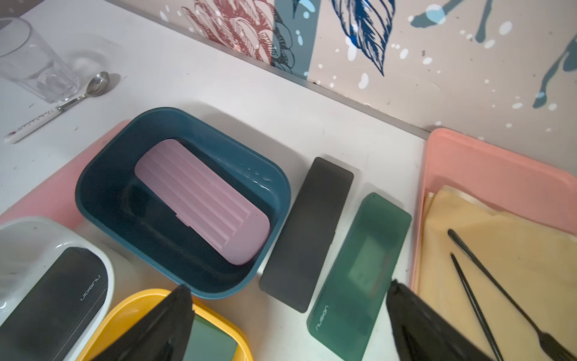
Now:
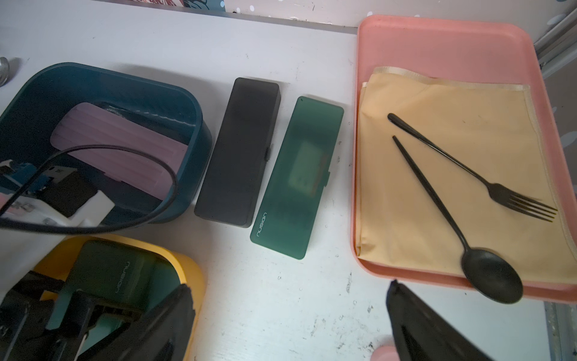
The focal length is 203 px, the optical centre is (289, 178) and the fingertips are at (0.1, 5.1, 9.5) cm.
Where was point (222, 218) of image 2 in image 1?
[284, 298]
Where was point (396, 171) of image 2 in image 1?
[452, 291]
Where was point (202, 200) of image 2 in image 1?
[268, 273]
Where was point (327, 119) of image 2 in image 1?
[395, 222]
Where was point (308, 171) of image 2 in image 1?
[369, 269]
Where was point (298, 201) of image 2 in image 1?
[357, 299]
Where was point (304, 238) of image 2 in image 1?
[361, 344]
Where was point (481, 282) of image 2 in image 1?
out of view
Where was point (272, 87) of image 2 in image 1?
[348, 176]
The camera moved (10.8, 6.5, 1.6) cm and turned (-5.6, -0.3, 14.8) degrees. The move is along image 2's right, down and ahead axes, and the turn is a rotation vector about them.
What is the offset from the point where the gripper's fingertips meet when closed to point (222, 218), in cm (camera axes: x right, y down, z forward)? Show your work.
Match in image 1: (284, 298)
Lens distortion: small
Corrected for the turn = (284, 298) rotated by (5.6, 0.3, -14.8) degrees = (312, 270)
Shift in x = 312 − 222 = 90 px
Pixels from centre = 312 − 289 = 23 px
Depth = (focal length × move right − pixels from centre × move ahead) ÷ shift = (203 × 10.8 − 23 × 1.6) ÷ 90 = (2192.4 − 36.8) ÷ 90 = 2155.6 ÷ 90 = 24.0 cm
Right of the camera ≈ -7.9 cm
Down from the camera ≈ 4.4 cm
Offset = (right, down, depth) − fingertips = (-7.9, 4.4, 24.0) − (0.1, 5.1, 9.5) = (-8.0, -0.7, 14.5) cm
Between the fingers? no
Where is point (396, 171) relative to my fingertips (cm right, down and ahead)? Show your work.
Match in image 1: (452, 291)
Lens distortion: small
Corrected for the turn = (452, 291) rotated by (5.6, 0.3, -14.8) degrees = (468, 224)
Shift in x = 468 − 396 = 72 px
Pixels from centre = 468 − 289 = 179 px
Depth = (focal length × move right − pixels from centre × move ahead) ÷ shift = (203 × 10.8 − 179 × 1.6) ÷ 72 = (2192.4 − 286.4) ÷ 72 = 1906 ÷ 72 = 26.5 cm
Right of the camera = (x − centre x) × depth ÷ focal length = (396 − 289) × 26.5 ÷ 203 = 14.0 cm
Down from the camera = (y − centre y) × depth ÷ focal length = (171 − 178) × 26.5 ÷ 203 = -0.9 cm
Offset = (right, down, depth) − fingertips = (14.0, -0.9, 26.5) − (0.1, 5.1, 9.5) = (13.9, -6.0, 17.0) cm
Between the fingers? no
